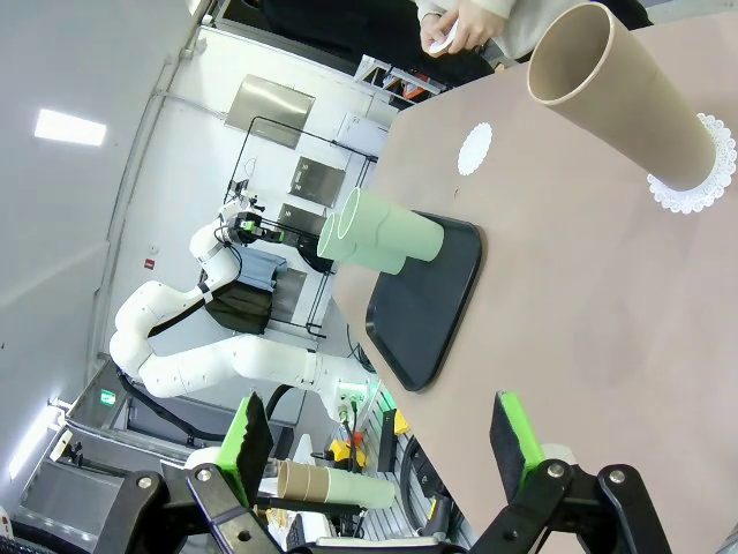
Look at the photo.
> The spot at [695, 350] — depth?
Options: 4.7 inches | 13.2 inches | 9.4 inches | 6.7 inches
9.4 inches
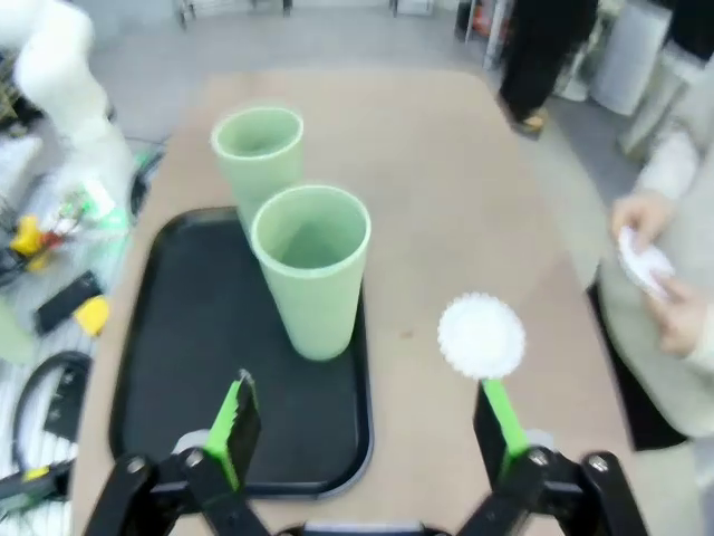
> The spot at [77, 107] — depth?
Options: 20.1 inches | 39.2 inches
20.1 inches
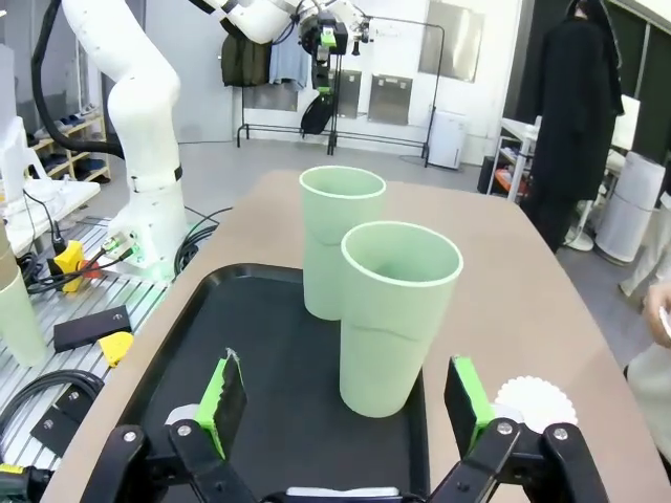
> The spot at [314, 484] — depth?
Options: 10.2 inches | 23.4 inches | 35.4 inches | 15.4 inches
10.2 inches
